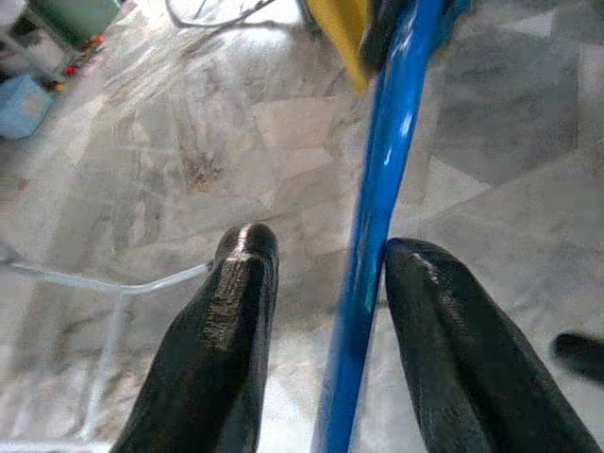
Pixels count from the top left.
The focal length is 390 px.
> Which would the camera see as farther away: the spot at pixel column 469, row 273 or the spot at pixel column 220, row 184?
spot at pixel column 220, row 184
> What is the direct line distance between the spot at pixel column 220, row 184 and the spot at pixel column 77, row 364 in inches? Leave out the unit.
25.0
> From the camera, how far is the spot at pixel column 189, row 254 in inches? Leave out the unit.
42.4
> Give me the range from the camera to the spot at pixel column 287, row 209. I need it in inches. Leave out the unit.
40.2
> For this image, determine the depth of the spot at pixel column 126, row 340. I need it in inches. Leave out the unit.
40.2
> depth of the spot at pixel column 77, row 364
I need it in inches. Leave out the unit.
41.1
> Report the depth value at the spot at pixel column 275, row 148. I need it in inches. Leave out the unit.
45.3
